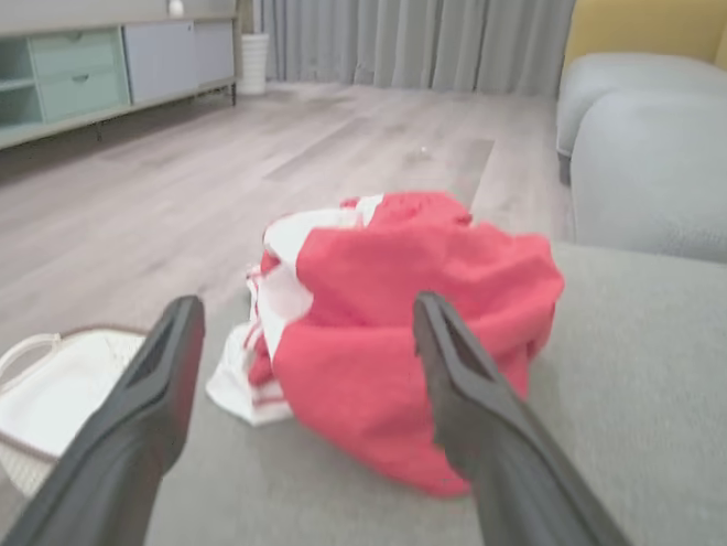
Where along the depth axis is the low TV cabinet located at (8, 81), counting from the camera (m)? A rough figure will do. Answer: It's 1.7 m away.
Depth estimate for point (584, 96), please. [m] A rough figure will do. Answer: The camera is 1.9 m from point (584, 96).
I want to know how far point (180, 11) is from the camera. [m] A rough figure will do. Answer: It's 2.9 m away.
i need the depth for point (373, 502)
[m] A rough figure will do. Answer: Around 0.3 m.
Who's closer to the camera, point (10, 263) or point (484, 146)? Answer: Looks like point (10, 263).
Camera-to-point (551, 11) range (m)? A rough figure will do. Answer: Roughly 3.5 m.
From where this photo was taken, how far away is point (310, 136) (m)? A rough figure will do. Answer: Maybe 2.5 m.
